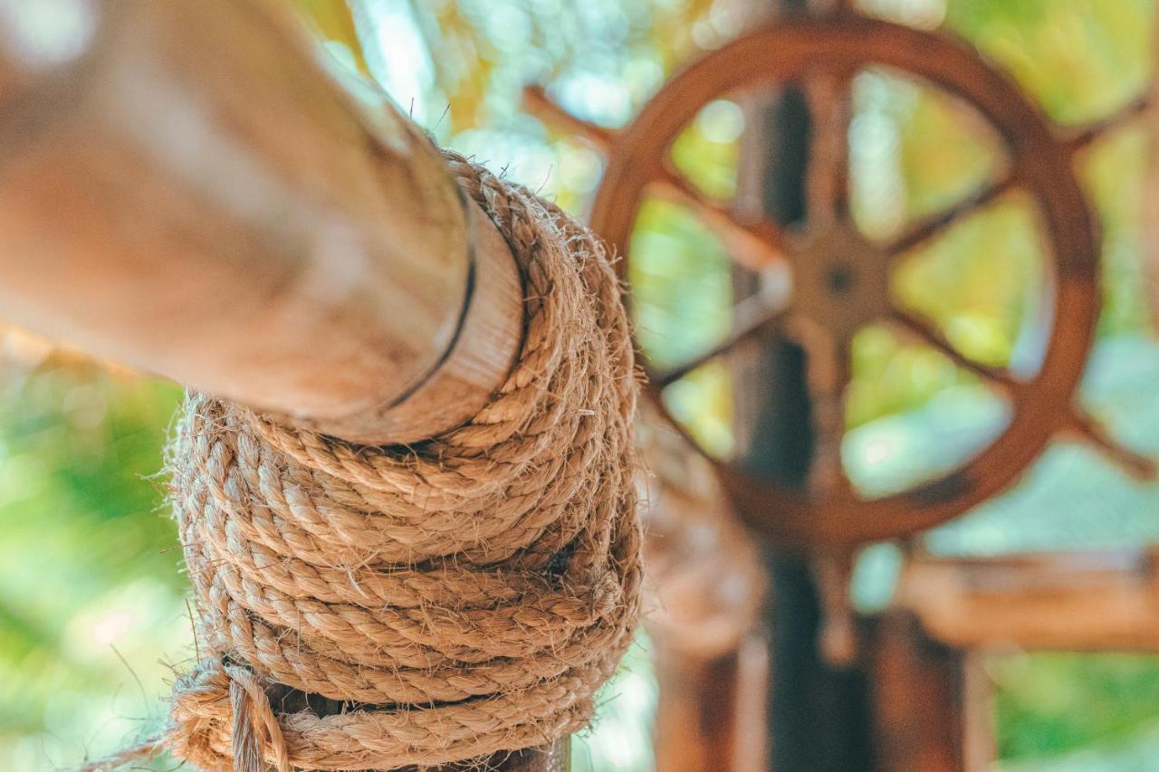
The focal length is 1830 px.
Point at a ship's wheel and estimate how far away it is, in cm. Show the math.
Pixel: (865, 263)
Endpoints: (721, 50), (1013, 477)
Apparent span = √((1013 - 721)² + (477 - 50)²) = 517 px
True span ≈ 55.7 cm
Depth = focal length · true span / apparent span = 1830 · 55.7 / 517 = 197.2 cm
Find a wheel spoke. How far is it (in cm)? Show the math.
Pixel: (828, 147)
Endpoints: (827, 223), (831, 71)
Apparent span = √((831 - 827)² + (223 - 71)²) = 152 px
True span ≈ 17.7 cm
Depth = focal length · true span / apparent span = 1830 · 17.7 / 152 = 213.1 cm
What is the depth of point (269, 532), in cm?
111.4
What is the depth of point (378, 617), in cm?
112.9
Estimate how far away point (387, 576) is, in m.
1.129
